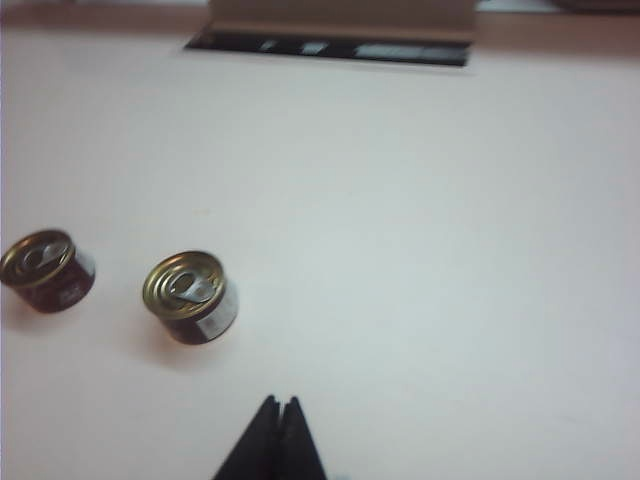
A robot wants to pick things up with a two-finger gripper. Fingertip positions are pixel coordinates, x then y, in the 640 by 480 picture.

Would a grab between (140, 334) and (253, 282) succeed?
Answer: Yes

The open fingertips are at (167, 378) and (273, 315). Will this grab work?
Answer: No

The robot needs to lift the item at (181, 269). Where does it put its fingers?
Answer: [[147, 337], [245, 277]]

